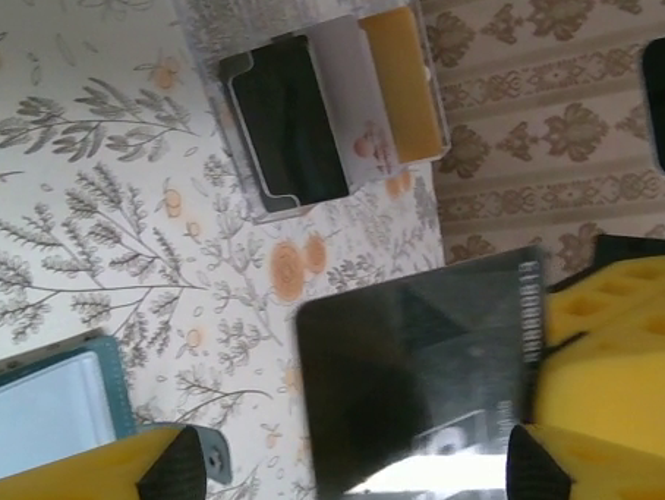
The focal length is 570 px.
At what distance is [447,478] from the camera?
10.6 centimetres

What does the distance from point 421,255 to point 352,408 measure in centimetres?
51.7

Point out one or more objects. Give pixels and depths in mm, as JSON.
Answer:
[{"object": "dark card", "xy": [419, 433], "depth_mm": 103}]

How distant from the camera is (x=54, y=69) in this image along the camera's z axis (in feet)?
0.745

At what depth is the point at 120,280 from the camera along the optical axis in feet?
0.813

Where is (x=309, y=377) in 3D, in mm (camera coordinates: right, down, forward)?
(-4, 22, 98)

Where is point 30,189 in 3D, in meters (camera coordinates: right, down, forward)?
(-0.113, -0.022, 0.213)

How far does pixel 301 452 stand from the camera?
36.3 centimetres

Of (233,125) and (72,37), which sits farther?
(233,125)

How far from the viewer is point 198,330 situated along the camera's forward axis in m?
0.289

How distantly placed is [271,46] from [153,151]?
8.9 centimetres

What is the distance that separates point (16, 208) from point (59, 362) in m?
0.058

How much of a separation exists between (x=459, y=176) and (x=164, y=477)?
2.231 feet

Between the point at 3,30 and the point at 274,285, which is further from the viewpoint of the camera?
the point at 274,285

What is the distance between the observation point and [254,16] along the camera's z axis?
36.0 centimetres

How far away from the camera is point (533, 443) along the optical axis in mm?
80

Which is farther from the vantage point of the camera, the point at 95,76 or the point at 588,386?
the point at 95,76

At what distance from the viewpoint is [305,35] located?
30.1 centimetres
